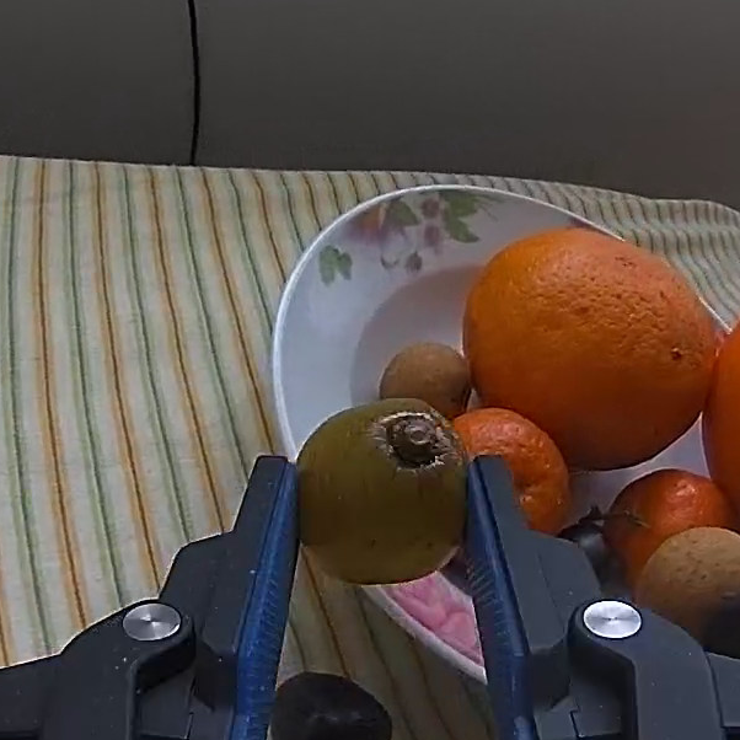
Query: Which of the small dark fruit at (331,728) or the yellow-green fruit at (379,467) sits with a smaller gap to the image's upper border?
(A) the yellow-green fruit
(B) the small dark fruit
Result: A
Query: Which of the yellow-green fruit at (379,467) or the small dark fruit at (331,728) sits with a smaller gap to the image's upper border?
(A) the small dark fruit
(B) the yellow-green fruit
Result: B
